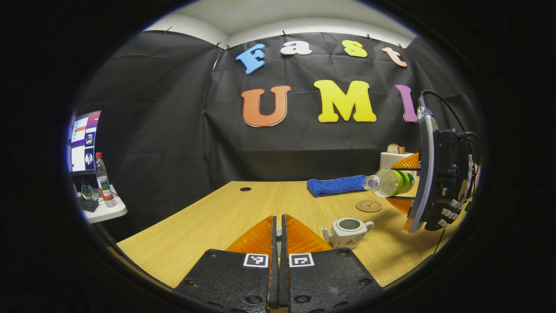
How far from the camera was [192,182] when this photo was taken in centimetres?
71.7

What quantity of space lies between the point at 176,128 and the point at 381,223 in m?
1.008

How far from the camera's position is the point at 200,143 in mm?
780

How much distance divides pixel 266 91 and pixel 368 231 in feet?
2.932

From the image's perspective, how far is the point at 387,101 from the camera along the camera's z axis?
22.26 inches

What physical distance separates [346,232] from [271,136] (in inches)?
26.08

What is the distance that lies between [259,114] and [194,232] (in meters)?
0.730

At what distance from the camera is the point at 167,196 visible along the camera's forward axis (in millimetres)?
571

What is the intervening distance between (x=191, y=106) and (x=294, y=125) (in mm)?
665

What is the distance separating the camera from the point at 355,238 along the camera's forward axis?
0.533 ft

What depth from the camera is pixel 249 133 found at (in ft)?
2.571

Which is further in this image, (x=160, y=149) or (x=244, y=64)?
(x=244, y=64)

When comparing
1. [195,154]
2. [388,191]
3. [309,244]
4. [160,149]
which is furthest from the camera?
[195,154]

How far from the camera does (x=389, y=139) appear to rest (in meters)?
0.590

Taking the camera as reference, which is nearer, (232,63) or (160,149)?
(160,149)

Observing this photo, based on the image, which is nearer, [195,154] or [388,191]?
[388,191]

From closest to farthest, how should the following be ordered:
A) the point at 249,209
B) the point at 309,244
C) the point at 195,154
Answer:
the point at 309,244, the point at 249,209, the point at 195,154

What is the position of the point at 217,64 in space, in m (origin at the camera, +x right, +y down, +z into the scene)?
(-0.497, -0.884, 0.811)

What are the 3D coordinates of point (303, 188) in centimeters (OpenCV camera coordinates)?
(11.7, 15.3, 60.8)

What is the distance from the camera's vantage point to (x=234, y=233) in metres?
0.266

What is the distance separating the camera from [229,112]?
0.790 metres

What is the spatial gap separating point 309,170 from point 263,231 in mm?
642

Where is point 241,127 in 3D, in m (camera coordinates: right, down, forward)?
(-0.214, -0.214, 0.790)
